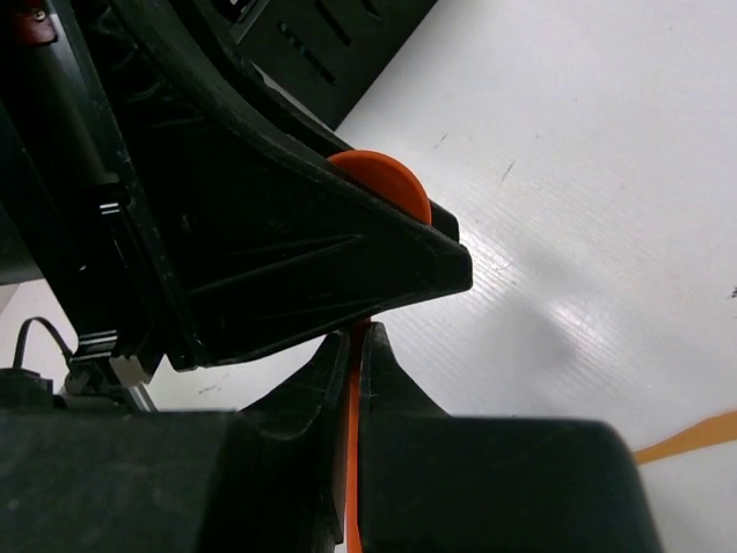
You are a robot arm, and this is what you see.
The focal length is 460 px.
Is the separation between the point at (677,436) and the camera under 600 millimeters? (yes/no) yes
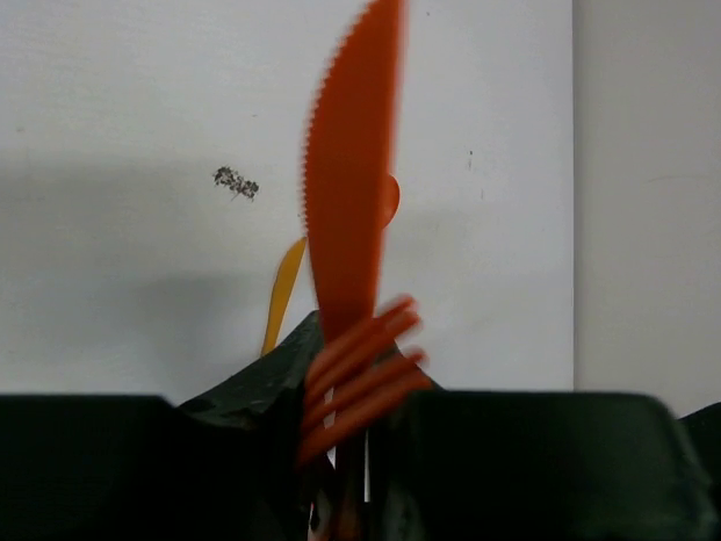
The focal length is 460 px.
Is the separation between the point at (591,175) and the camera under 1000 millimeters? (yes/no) yes
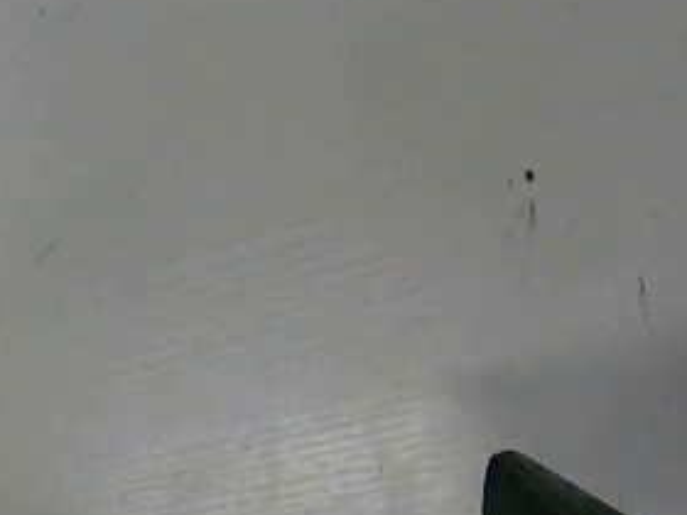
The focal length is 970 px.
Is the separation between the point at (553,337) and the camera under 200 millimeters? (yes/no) no
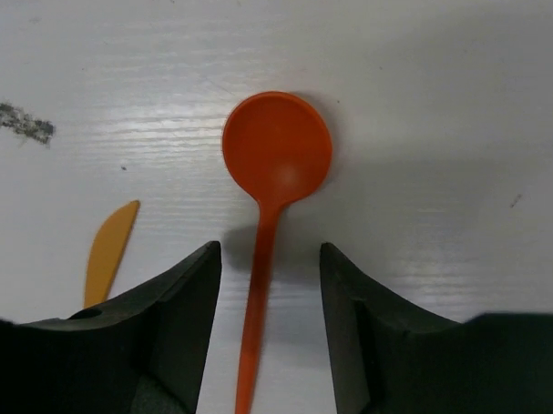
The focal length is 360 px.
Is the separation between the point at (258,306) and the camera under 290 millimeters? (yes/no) yes
